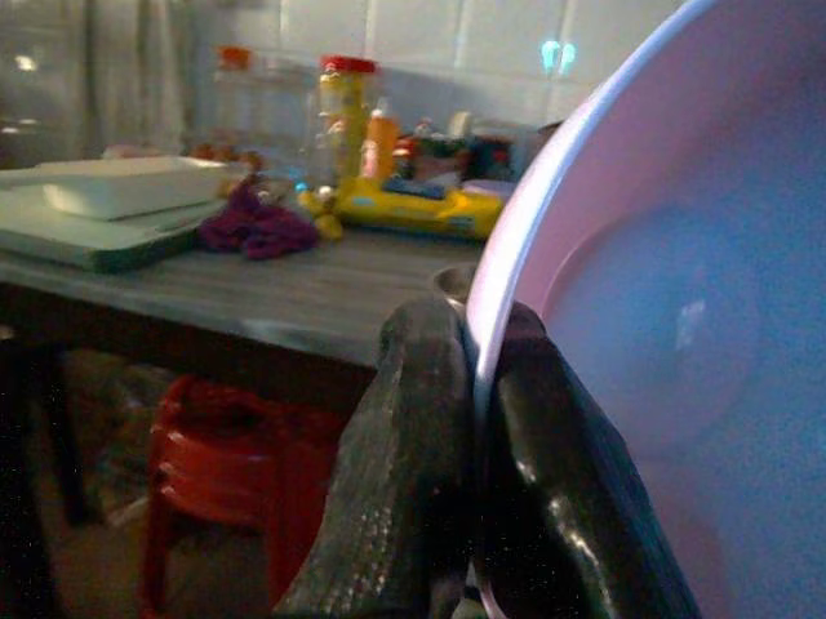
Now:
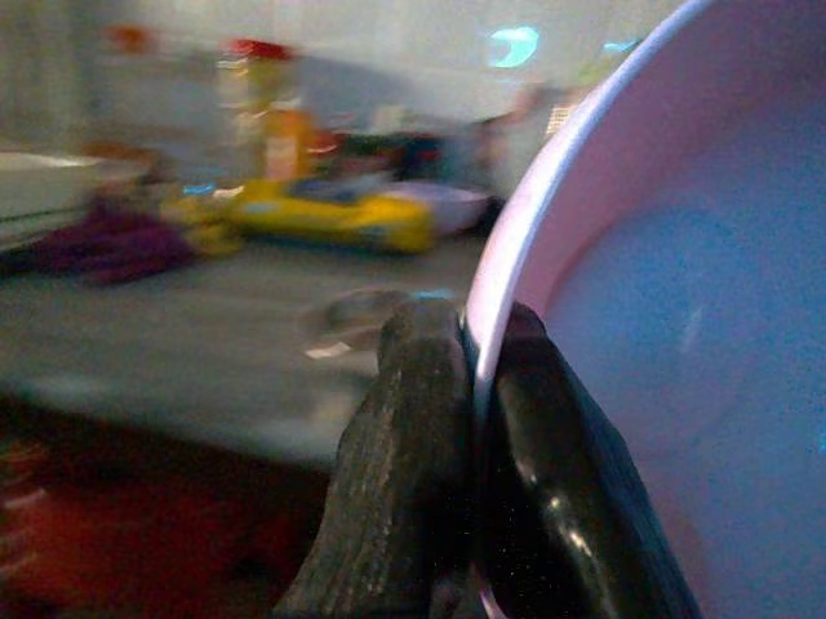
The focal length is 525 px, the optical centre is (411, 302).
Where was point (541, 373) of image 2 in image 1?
on the gripper
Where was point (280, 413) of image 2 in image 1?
hidden
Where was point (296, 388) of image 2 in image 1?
hidden
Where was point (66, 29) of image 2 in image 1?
[180, 50]
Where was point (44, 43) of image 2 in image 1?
[161, 62]
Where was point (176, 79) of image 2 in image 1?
[272, 91]
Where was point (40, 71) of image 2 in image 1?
[156, 86]
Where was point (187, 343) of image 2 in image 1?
[338, 301]
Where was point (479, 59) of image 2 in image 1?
[545, 69]
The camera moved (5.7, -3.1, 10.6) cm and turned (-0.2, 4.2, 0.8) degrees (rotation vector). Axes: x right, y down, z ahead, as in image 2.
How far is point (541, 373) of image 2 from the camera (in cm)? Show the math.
In image 1: it moves with the camera, so can't triangulate
Depth ≈ 6.7 cm
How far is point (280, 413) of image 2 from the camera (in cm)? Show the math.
In image 1: hidden, so can't triangulate
Depth ≈ 30.7 cm
